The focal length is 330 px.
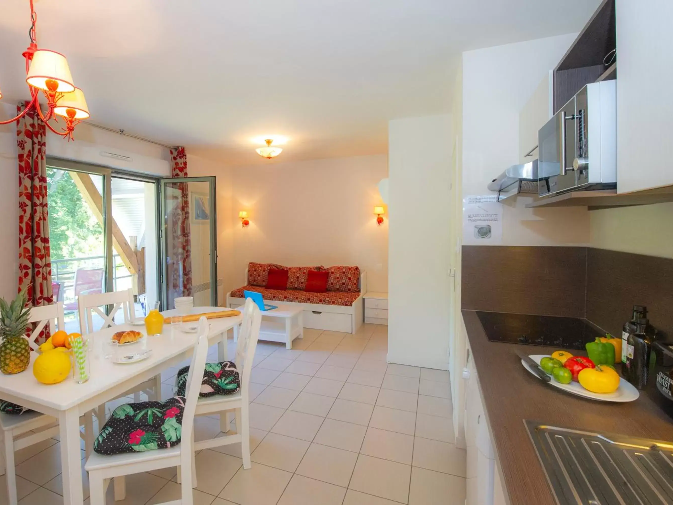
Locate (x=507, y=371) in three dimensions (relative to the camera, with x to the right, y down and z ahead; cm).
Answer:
(63, 44, 124)

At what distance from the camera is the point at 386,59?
84.7 inches

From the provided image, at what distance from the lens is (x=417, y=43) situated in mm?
1979

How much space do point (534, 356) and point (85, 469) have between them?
1841mm

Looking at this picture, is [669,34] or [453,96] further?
[453,96]

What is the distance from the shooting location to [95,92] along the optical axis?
2573 millimetres

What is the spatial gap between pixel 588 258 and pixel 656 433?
1.19m

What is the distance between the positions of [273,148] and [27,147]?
7.15ft

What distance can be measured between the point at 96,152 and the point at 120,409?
2.94 m

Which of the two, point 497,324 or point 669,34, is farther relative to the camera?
point 497,324

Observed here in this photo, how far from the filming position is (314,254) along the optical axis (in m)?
5.54

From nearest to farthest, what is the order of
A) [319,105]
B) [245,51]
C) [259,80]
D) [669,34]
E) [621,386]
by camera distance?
[669,34] → [621,386] → [245,51] → [259,80] → [319,105]

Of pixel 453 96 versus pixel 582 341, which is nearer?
pixel 582 341

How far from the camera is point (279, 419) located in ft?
7.97

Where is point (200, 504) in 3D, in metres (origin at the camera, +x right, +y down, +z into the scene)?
(-0.69, 1.27, 1.67)

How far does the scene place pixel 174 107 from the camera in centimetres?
293

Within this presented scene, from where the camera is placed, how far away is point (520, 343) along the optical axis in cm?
153

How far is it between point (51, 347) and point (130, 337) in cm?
34

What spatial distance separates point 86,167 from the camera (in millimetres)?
3400

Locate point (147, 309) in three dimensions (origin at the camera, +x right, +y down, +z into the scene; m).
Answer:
(-1.53, 0.46, 2.66)

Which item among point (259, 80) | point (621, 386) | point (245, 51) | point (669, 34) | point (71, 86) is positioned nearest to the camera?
point (669, 34)

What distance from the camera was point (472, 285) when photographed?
2038 millimetres

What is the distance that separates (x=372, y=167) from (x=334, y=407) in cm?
359
